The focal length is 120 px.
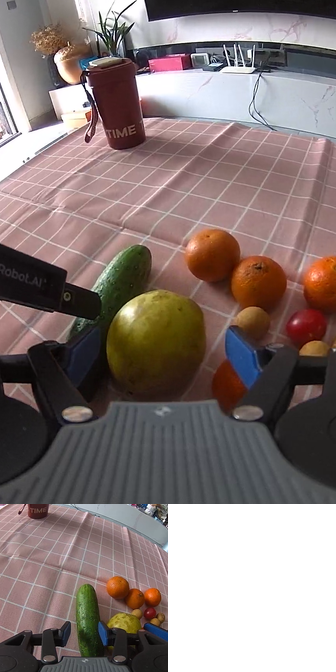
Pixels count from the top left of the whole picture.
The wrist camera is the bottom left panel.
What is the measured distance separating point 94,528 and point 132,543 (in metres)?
0.148

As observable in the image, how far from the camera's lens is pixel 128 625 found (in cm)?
15.3

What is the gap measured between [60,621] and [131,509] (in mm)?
1628

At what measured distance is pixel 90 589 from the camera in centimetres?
19.9

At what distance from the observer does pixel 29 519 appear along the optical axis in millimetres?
309

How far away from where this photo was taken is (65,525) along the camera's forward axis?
1.087ft

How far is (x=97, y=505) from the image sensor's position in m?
1.271

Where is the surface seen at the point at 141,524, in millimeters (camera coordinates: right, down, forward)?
(795, -895, 1362)

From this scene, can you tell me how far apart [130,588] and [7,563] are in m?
0.279

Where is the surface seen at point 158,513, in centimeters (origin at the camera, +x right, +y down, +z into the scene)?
(108.9, -112.4, 124.3)

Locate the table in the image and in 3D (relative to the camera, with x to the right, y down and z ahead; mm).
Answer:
(20,568), at (-127, -40, 214)

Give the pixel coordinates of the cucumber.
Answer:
(88, 615)

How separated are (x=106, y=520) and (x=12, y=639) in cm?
49.3

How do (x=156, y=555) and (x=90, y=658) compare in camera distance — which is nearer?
(x=90, y=658)

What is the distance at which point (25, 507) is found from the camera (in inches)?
13.47

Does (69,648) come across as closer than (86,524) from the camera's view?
Yes

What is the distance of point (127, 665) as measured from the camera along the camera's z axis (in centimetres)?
5.3

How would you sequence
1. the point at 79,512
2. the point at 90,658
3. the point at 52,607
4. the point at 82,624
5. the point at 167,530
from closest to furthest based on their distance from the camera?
the point at 90,658, the point at 82,624, the point at 52,607, the point at 79,512, the point at 167,530

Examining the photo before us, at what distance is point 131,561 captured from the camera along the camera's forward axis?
32.2 centimetres
